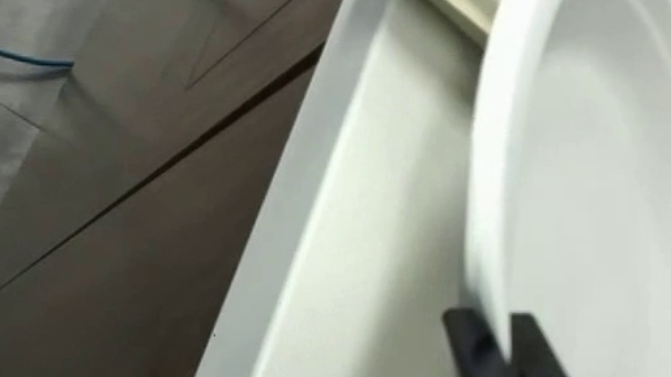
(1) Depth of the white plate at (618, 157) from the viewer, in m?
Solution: About 0.250 metres
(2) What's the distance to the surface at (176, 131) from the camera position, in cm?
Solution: About 53.7 centimetres
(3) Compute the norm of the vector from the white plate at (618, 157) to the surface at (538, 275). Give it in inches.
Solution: About 2.1 inches
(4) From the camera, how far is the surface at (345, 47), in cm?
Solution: About 33.0 centimetres
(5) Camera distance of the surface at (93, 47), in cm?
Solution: About 105.7 centimetres
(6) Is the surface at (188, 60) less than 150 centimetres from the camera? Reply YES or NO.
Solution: YES
